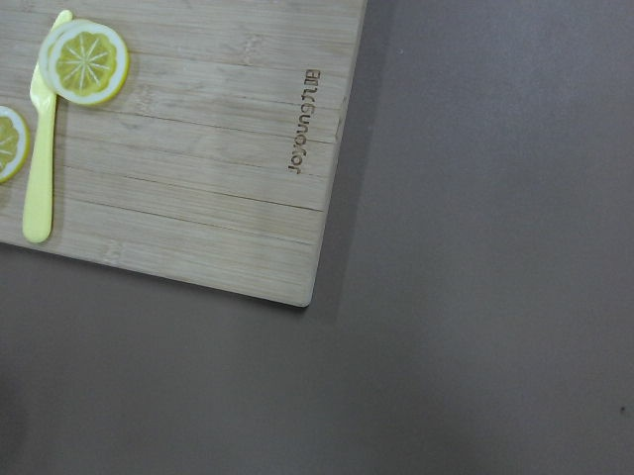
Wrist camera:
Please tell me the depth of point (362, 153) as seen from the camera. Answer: 309 mm
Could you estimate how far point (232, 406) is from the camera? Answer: 317 mm
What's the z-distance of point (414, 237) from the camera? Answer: 300 mm
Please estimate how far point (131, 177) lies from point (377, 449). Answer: 250 mm
